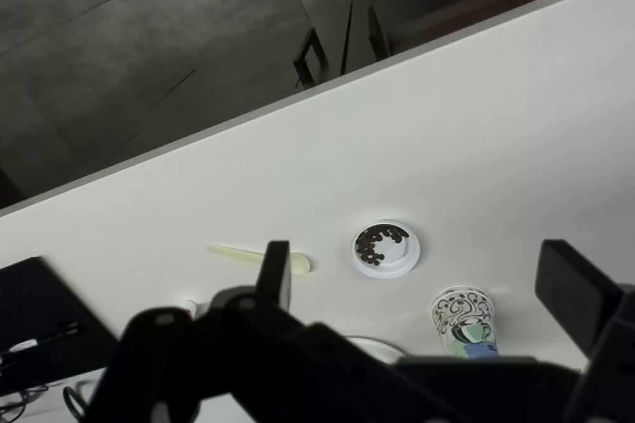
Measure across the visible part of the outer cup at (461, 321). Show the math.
Actual size: about 8.3 cm
Edge pixels: (434, 324), (493, 319)
Apparent size = sqrt((493 - 434)^2 + (324 - 319)^2) = 59 px
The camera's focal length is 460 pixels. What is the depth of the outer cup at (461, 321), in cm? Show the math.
Distance from the camera = focal length * actual size / apparent size = 460 * 8.3 / 59 = 64.7 cm
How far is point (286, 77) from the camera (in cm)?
182.1
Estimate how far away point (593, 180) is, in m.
0.56
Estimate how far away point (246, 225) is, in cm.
62.9
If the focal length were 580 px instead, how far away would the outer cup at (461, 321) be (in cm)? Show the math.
Distance from the camera = focal length * actual size / apparent size = 580 * 8.3 / 59 = 81.6 cm
